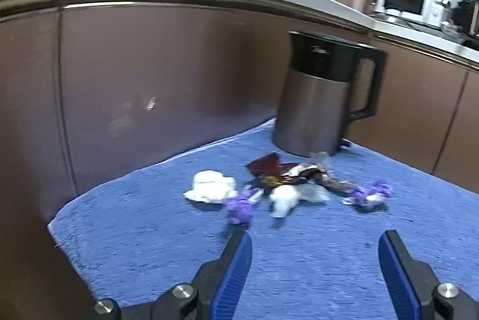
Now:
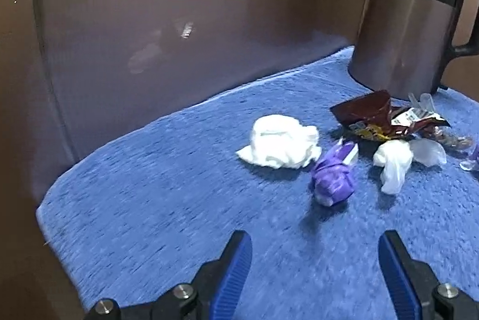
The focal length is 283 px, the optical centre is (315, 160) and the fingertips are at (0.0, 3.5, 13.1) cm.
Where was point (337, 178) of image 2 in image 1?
[241, 209]
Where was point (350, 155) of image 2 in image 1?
[254, 195]
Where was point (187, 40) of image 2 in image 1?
[151, 111]
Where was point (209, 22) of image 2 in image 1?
[167, 98]
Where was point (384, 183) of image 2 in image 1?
[274, 212]
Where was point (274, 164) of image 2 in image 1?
[206, 200]
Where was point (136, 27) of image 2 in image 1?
[114, 100]
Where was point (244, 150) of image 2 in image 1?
[188, 192]
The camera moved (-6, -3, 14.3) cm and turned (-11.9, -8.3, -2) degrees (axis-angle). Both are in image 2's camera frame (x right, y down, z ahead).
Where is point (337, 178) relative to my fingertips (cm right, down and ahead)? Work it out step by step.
Match in image 1: (241, 209)
Lens distortion: too large to triangulate
Depth: about 20.9 cm
Right of the camera = (x - centre x) * depth / focal length = (337 - 315) * 20.9 / 283 = 1.6 cm
Down from the camera = (y - centre y) * depth / focal length = (178 - 160) * 20.9 / 283 = 1.3 cm
Offset = (right, down, depth) - fingertips = (1.6, 1.3, 20.9) - (0.0, 3.5, 13.1) = (1.6, -2.2, 7.8) cm
Is that point where the fingertips would close? no
